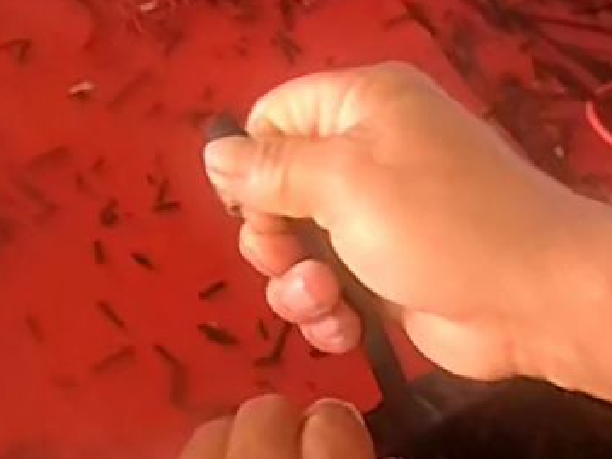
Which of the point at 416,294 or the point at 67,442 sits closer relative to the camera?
the point at 416,294

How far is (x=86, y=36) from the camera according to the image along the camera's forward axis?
4.848ft

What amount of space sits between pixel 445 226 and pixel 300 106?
65mm

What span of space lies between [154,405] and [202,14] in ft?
2.398

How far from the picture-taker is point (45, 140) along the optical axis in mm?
1312

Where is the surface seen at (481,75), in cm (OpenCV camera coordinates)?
(25.6, -22.4, 142.4)

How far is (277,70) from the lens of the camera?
1.438 metres

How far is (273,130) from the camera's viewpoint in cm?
27.2

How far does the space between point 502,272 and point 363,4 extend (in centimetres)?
135.8

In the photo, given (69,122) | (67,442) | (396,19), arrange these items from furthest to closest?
(396,19) → (69,122) → (67,442)

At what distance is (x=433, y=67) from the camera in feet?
4.702

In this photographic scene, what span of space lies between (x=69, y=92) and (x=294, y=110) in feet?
3.899

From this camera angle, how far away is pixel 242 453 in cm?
24.6

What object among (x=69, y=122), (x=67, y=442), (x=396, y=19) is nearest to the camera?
(x=67, y=442)

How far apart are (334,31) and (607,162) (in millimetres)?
465

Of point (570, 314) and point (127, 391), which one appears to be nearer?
point (570, 314)

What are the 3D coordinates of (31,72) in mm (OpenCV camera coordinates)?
(-407, -232, 1415)

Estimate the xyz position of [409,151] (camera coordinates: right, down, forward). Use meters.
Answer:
(0.025, -0.019, 0.232)

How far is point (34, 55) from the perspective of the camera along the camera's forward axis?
1.447m

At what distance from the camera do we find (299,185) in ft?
0.818

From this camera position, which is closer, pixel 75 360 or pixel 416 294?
pixel 416 294

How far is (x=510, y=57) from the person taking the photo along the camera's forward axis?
1.437m

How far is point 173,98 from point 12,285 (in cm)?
40.1
